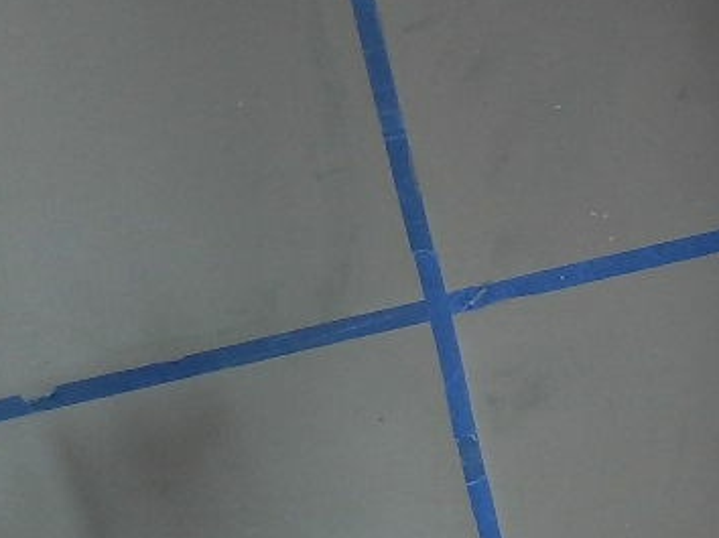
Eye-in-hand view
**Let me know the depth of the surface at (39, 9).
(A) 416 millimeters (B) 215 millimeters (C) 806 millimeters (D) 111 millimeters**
(A) 416 millimeters

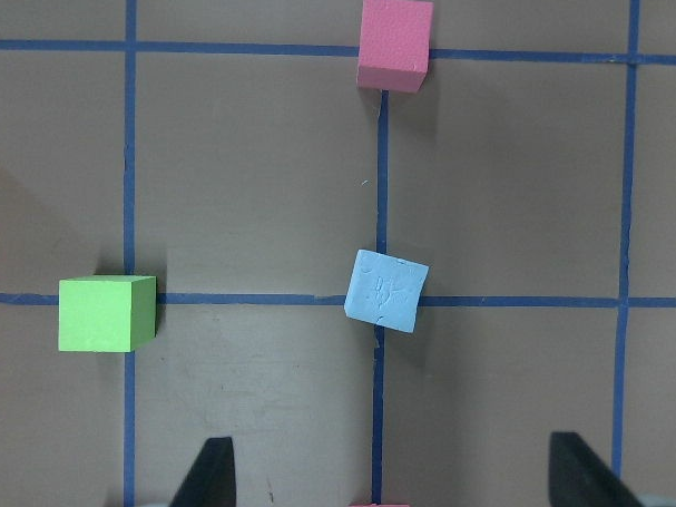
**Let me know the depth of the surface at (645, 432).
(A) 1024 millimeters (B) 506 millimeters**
(B) 506 millimeters

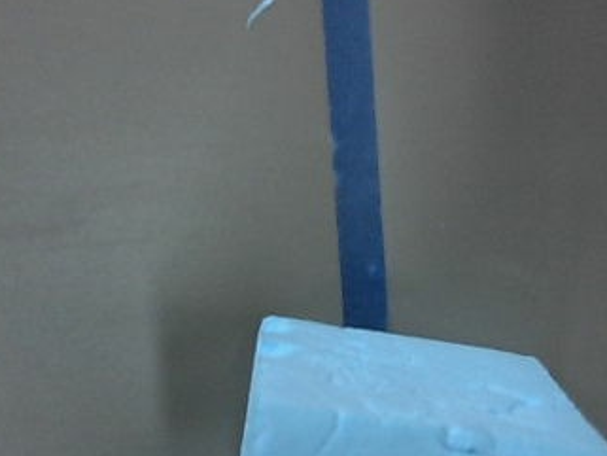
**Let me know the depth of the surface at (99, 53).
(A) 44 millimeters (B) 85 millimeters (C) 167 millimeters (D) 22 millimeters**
(C) 167 millimeters

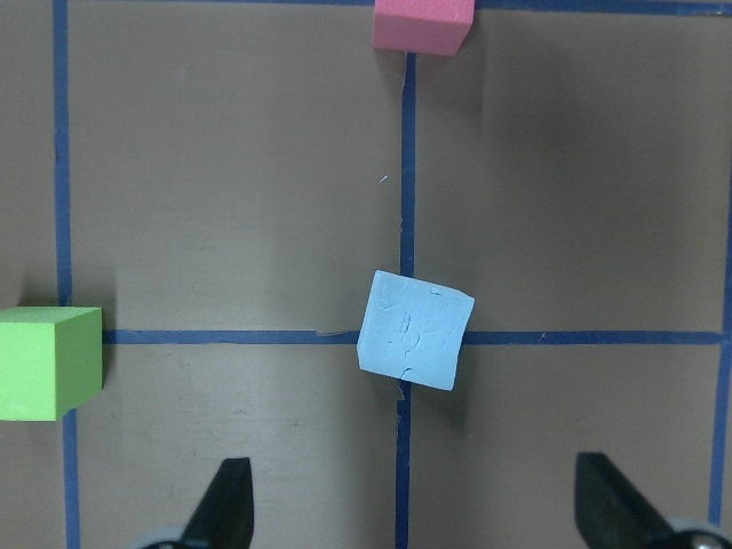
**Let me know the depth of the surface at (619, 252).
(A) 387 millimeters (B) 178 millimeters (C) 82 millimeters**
(A) 387 millimeters

